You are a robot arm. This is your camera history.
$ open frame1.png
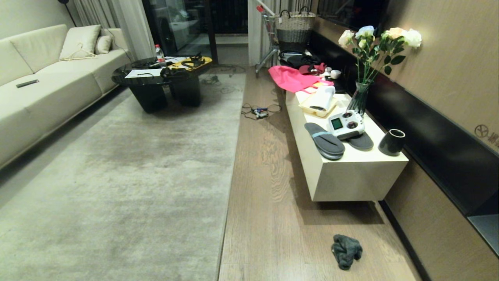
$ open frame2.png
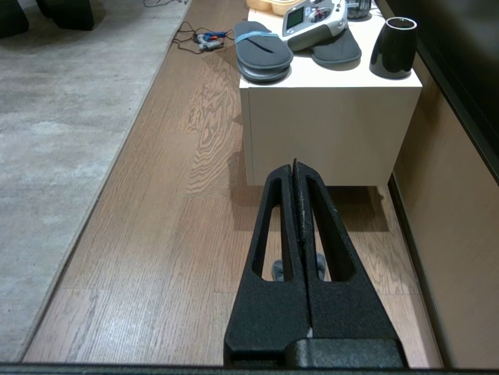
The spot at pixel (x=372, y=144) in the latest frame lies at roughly 0.78m from the camera.
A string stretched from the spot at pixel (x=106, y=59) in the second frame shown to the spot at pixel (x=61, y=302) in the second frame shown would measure 1.24m.
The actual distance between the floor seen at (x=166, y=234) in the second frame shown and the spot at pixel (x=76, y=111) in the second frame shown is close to 0.76m.
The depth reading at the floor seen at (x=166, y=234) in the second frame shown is 0.93m.
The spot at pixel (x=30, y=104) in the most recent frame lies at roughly 1.39m from the camera.
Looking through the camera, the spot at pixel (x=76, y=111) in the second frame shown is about 1.35m away.
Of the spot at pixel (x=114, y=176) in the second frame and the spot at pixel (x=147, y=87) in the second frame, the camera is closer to the spot at pixel (x=114, y=176) in the second frame.
